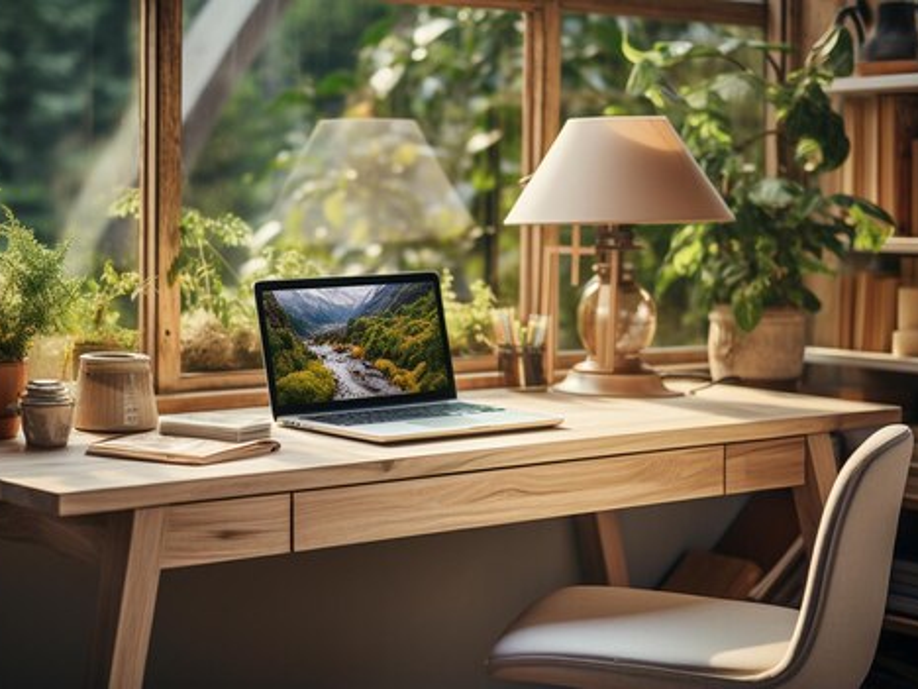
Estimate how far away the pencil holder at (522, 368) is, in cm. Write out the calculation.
Endpoints: (497, 368), (545, 368)
Actual size ≈ 10.2 cm
Size in the image = 545 - 497 = 48 px
Focal length ≈ 1690 px
Distance from the camera = focal length * actual size / size in the image = 1690 * 10.2 / 48 = 359.1 cm
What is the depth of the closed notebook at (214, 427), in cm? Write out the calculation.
Endpoints: (157, 427), (272, 427)
Actual size ≈ 19.1 cm
Size in the image = 272 - 157 = 115 px
Distance from the camera = focal length * actual size / size in the image = 1690 * 19.1 / 115 = 280.7 cm
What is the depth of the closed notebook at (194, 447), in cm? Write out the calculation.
Endpoints: (90, 445), (275, 452)
Actual size ≈ 29.7 cm
Size in the image = sqrt((275 - 90)^2 + (452 - 445)^2) = 185 px
Distance from the camera = focal length * actual size / size in the image = 1690 * 29.7 / 185 = 271.3 cm
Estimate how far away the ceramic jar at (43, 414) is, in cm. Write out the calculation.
Endpoints: (46, 379), (46, 449)
Actual size ≈ 11.6 cm
Size in the image = 449 - 379 = 70 px
Distance from the camera = focal length * actual size / size in the image = 1690 * 11.6 / 70 = 280.1 cm
